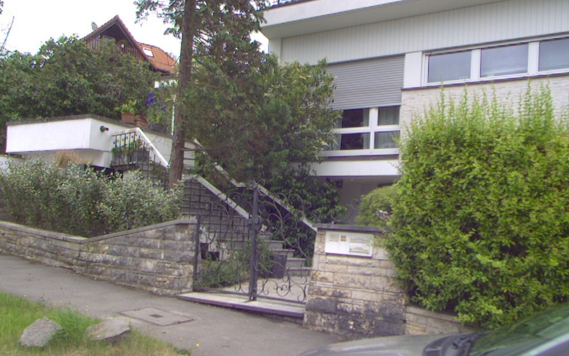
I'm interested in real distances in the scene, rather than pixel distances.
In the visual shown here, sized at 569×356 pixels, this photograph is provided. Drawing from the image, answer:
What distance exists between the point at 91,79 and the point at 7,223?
1056cm

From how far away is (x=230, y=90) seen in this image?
29.5 ft

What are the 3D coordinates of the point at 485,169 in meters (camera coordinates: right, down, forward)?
(1.99, -0.08, 5.15)

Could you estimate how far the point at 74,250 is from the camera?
907 centimetres

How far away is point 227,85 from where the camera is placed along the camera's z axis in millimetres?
9111

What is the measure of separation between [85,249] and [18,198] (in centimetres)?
318

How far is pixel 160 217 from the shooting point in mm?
8770

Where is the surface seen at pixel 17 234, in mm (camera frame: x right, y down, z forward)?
(-5100, 1057, 10086)

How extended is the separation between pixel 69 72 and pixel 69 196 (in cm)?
1182

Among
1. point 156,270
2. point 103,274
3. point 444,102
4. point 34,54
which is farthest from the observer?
point 34,54

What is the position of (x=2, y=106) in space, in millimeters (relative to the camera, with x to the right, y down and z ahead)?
(-9868, -2381, 18836)

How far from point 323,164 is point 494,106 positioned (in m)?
7.25

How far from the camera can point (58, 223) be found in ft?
33.7

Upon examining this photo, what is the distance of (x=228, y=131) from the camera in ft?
30.4

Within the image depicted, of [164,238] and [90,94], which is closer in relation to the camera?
[164,238]

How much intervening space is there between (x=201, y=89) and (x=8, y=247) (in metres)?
4.82

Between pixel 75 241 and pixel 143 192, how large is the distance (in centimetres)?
150

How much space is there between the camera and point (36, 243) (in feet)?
31.7

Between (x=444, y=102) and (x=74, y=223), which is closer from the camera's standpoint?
(x=444, y=102)

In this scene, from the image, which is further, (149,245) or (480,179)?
(149,245)

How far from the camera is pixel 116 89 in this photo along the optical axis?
19656 millimetres

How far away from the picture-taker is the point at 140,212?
895 cm

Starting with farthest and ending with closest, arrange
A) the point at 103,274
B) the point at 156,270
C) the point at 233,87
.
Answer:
the point at 233,87 → the point at 103,274 → the point at 156,270
